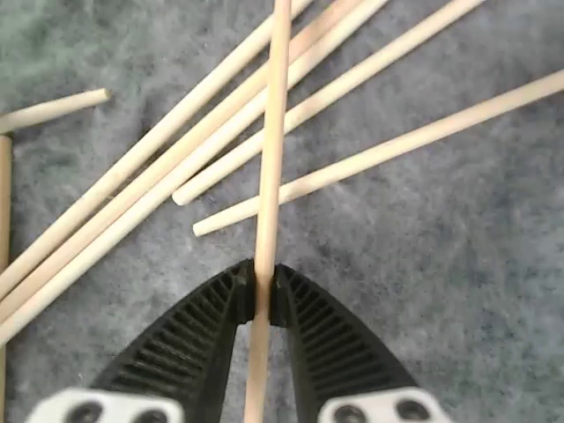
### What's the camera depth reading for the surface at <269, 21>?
around 0.134 m

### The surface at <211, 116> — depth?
around 0.134 m

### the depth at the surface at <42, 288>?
around 0.135 m

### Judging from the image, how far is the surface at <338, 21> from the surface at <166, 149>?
around 0.072 m

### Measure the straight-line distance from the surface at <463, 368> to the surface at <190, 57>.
around 0.138 m

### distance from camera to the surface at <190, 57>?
around 0.136 m

